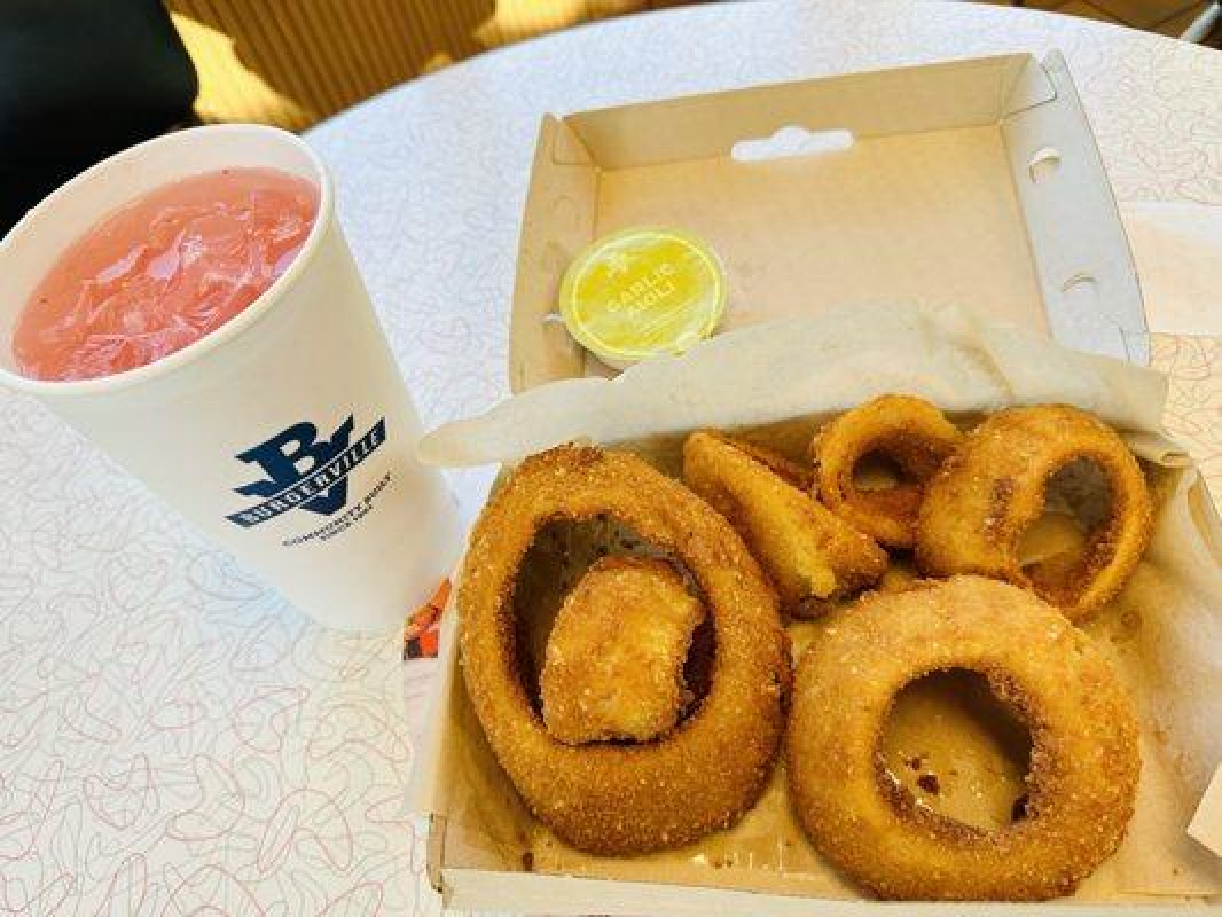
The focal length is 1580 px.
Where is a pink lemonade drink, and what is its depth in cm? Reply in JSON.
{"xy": [163, 271], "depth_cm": 39.2}
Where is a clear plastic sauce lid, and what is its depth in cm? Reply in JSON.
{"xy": [643, 294], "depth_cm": 54.0}
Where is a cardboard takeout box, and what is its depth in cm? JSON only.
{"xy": [844, 202], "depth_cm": 57.5}
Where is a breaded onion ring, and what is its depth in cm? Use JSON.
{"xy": [702, 741], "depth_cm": 41.5}
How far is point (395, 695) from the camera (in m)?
0.475
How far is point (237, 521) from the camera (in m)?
0.407
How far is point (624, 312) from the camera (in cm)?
53.5
